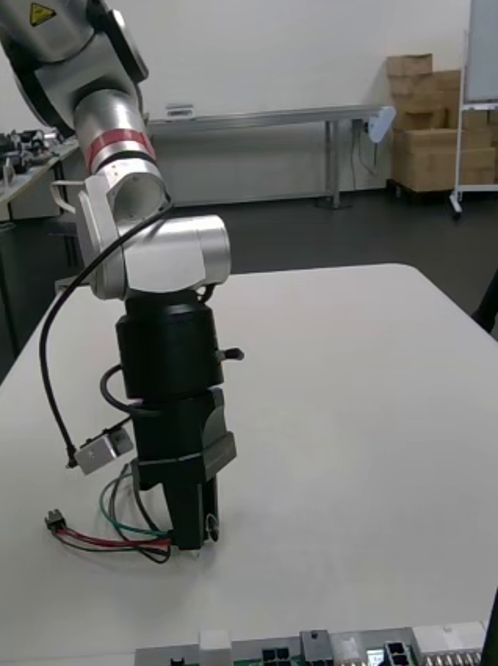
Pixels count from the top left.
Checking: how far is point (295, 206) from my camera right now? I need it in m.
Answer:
5.285
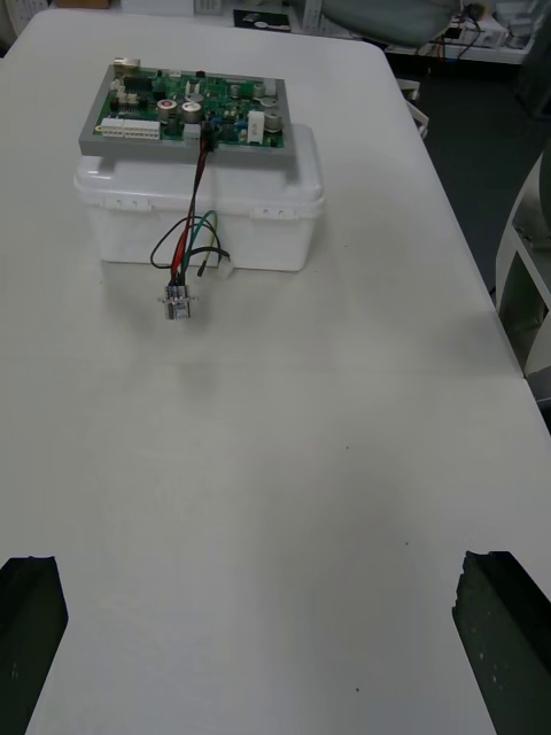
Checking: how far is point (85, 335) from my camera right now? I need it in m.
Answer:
0.455
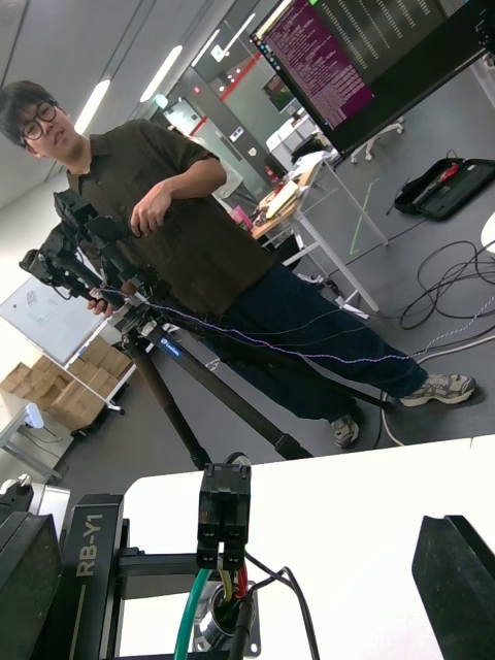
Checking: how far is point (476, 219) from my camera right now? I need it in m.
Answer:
2.085
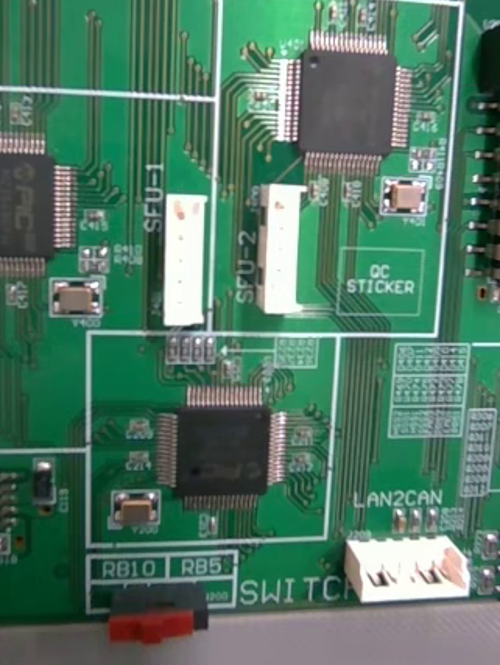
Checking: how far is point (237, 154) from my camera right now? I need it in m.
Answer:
0.061
